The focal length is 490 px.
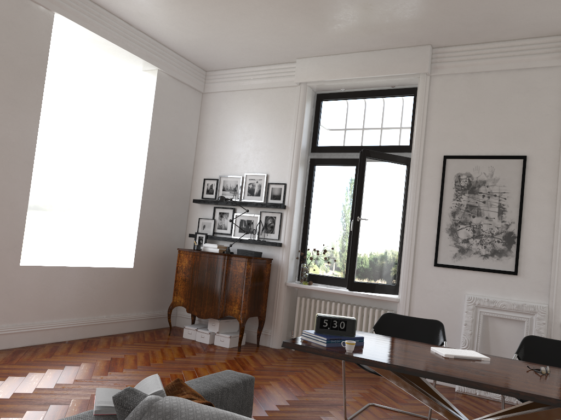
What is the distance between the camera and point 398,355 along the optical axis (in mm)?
3089

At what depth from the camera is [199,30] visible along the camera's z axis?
6176 mm

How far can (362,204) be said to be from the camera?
597cm

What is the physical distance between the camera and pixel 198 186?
295 inches

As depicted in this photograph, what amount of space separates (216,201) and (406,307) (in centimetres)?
306

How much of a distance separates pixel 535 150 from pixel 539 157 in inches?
3.4

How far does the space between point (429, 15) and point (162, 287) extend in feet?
16.4

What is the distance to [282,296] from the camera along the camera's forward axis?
6.60m

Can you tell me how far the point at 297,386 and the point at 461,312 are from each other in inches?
82.7

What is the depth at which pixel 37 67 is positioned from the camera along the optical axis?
5.19 m

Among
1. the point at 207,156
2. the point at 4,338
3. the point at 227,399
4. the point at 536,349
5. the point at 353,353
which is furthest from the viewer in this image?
the point at 207,156

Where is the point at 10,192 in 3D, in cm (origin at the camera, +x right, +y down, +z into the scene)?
(-279, -29, 503)

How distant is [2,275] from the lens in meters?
5.01

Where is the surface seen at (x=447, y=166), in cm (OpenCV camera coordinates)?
(198, -64, 575)

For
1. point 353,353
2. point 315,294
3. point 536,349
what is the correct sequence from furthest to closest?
point 315,294 → point 536,349 → point 353,353

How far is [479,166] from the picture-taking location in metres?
5.58

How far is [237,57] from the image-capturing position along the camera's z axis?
691cm

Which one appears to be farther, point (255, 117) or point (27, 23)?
point (255, 117)

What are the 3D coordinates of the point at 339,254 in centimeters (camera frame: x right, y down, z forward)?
(81, 46, 659)

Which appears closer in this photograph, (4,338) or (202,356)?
(4,338)

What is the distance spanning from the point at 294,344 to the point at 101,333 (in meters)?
3.92

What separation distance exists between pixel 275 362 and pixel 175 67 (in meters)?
4.33

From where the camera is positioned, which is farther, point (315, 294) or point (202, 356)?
point (315, 294)
